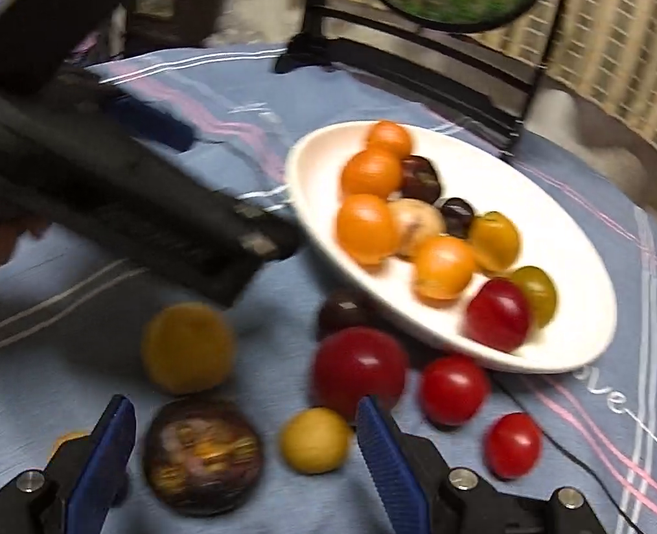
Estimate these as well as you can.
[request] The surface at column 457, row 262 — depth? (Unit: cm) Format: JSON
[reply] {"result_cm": 20.8}
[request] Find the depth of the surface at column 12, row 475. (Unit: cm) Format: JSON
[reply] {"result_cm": 10.1}
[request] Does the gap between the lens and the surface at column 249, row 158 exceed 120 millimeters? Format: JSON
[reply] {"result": true}
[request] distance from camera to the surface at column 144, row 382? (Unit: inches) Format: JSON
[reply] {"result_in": 5.9}
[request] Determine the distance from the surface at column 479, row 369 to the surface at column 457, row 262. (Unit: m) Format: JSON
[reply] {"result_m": 0.061}
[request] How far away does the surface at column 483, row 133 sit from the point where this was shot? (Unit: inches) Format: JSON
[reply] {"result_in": 20.8}
